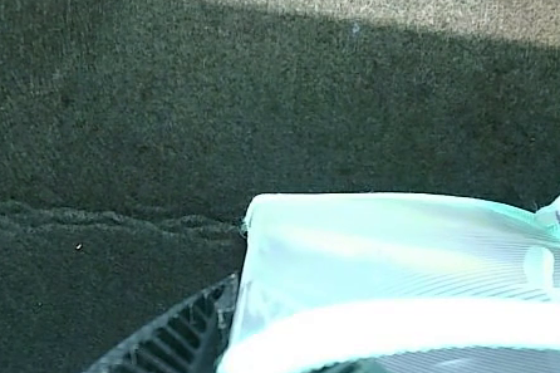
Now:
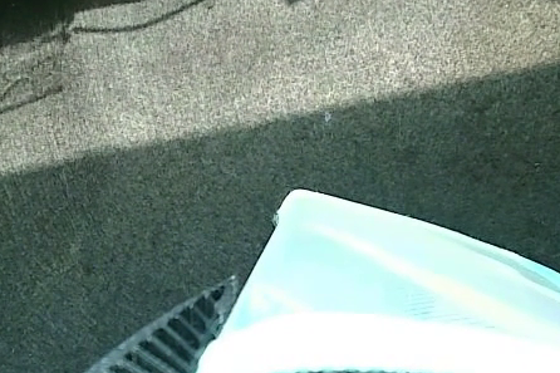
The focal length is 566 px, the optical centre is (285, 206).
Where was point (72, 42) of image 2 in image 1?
out of view
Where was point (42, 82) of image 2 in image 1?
out of view
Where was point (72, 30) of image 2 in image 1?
out of view
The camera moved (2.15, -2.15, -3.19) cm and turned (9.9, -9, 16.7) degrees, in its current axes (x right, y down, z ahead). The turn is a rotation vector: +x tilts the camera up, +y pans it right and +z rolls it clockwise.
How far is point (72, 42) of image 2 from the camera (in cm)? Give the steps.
In image 1: out of view, so can't triangulate
Depth ≈ 28.9 cm
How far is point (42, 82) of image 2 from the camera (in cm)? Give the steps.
In image 1: out of view, so can't triangulate
Depth ≈ 29.1 cm
